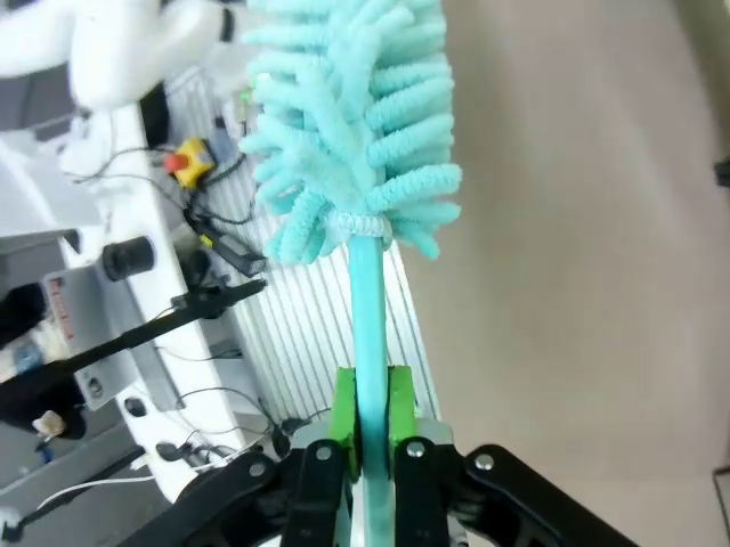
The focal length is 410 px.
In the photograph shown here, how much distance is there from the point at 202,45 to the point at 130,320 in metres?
0.71

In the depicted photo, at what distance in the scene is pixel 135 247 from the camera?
0.79 metres

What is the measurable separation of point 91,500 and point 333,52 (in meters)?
2.46

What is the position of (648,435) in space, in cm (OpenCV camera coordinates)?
(36.9, 20.0, 42.3)

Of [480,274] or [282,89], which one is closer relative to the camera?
[282,89]

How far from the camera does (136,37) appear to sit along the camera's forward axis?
384 millimetres

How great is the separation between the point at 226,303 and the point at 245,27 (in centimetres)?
43.4

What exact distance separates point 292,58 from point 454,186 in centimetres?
6.2

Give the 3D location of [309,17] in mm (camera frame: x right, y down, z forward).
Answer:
(-18, -85, 113)

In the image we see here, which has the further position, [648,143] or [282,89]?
[648,143]

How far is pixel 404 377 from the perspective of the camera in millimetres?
131

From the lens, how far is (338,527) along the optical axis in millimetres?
74

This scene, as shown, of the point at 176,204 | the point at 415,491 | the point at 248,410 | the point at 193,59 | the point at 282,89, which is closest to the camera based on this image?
the point at 415,491

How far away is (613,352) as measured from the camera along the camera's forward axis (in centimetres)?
42.9

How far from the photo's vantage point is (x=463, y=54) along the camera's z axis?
0.42m

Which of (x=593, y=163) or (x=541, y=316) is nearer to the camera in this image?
(x=593, y=163)

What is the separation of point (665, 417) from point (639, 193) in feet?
0.93

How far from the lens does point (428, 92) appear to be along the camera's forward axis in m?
0.11

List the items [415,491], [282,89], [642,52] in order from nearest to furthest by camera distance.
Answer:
[415,491] < [282,89] < [642,52]

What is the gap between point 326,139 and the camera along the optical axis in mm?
107

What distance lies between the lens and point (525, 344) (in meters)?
0.48

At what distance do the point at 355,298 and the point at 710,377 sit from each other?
1.663 ft

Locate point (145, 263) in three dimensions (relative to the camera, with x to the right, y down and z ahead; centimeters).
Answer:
(-47.6, -4.0, 81.2)
